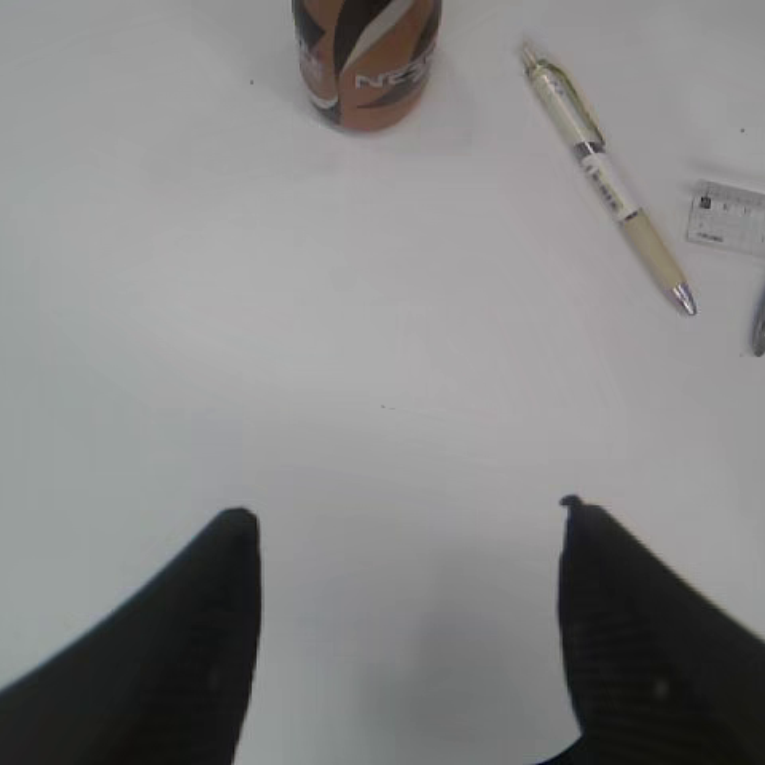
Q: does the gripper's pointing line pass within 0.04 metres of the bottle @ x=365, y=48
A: No
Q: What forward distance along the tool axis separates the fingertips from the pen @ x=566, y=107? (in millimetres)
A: 282 millimetres
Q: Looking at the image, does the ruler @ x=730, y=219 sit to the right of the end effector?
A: Yes
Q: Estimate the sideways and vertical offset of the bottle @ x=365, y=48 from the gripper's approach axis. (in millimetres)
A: Left: 15 millimetres; up: 75 millimetres
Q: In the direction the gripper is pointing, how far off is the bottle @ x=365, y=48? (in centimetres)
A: 20.4 centimetres
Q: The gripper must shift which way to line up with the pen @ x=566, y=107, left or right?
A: Right
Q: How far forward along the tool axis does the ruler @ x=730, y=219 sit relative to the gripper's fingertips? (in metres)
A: 0.270 metres
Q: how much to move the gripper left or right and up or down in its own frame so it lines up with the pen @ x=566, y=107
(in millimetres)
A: Right: 74 millimetres; up: 50 millimetres
